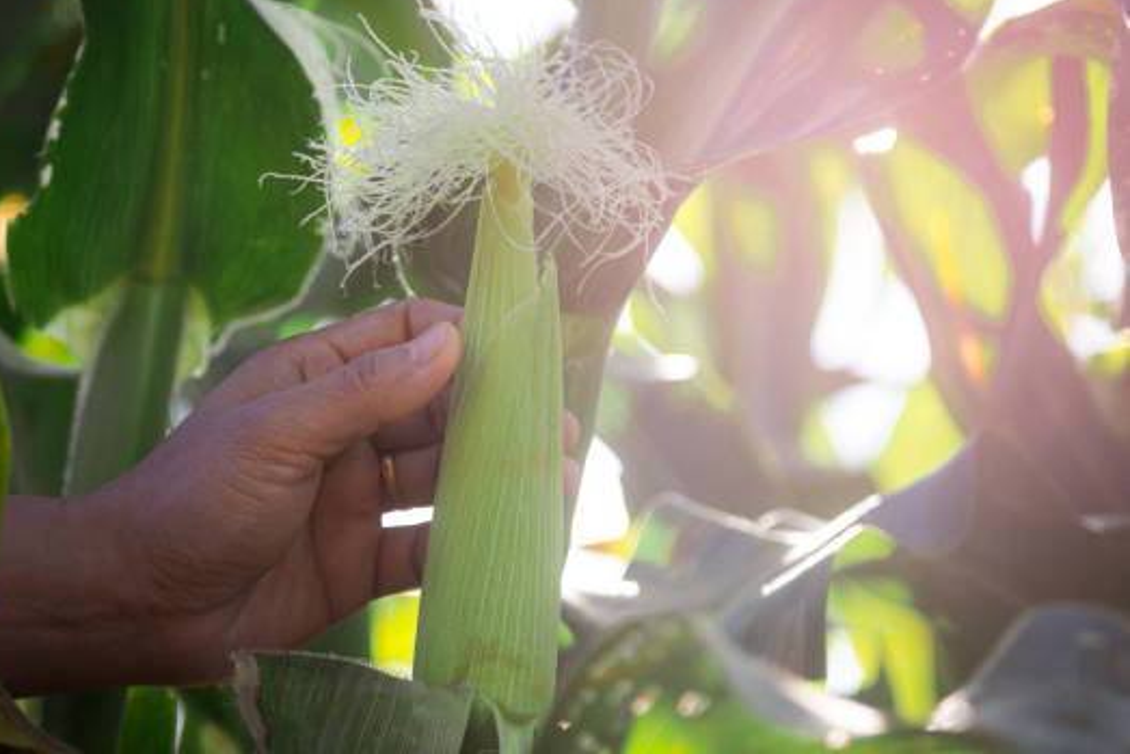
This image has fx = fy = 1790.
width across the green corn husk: 0.044 m.
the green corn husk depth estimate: 0.648 m.
